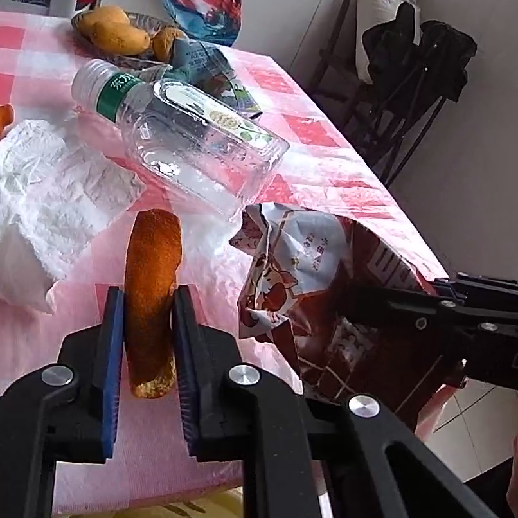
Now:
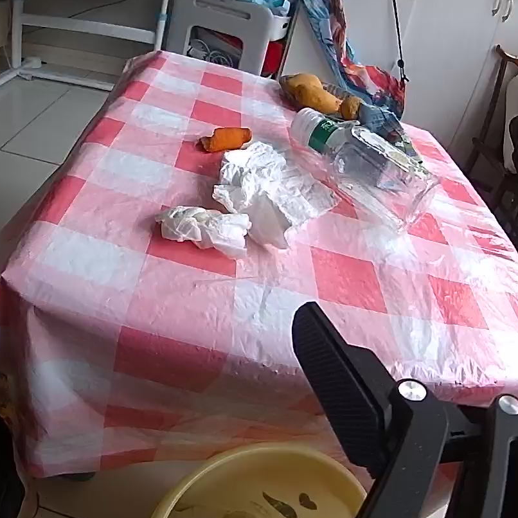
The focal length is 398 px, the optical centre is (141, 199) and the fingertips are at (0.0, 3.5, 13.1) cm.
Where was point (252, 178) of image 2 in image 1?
out of view
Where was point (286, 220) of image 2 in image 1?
[43, 266]
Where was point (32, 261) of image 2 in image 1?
out of view
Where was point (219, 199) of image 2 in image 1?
out of view
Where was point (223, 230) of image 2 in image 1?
out of view
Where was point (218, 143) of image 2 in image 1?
out of view
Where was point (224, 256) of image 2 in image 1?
out of view
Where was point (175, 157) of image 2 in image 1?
out of view
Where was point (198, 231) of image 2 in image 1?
out of view
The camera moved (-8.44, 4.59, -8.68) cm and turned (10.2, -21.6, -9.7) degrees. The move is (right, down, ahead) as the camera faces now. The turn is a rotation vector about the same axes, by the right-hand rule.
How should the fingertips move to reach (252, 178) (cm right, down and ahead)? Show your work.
Same point in image 1: out of view, so can't triangulate
Depth by eye ≈ 29.2 cm
Right of the camera ≈ 8.3 cm
Down from the camera ≈ -1.6 cm
From the fingertips = (right, down, depth) - fingertips = (8.3, -1.6, 29.2) - (0.0, 3.5, 13.1) = (8.3, -5.1, 16.1) cm
Between the fingers? no
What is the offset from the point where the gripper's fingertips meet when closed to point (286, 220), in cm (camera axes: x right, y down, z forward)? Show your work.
Same point in image 1: (43, 266)
Lens distortion: small
With the camera's turn undone = (43, 266) rotated by (-10.2, 21.6, 9.7) degrees = (178, 334)
Shift in y = 334 - 220 = 114 px
Pixels from centre = 334 - 199 = 135 px
Depth = (focal length × move down - pixels from centre × move ahead) / shift = (398 × 4.59 - 135 × (-8.68)) / 114 = (1826.82 - (-1171.8)) / 114 = 2998.62 / 114 = 26.3 cm
Right of the camera ≈ 10.0 cm
Down from the camera ≈ 1.5 cm
From the fingertips = (right, down, depth) - fingertips = (10.0, 1.5, 26.3) - (0.0, 3.5, 13.1) = (10.0, -2.0, 13.2) cm
Between the fingers? no
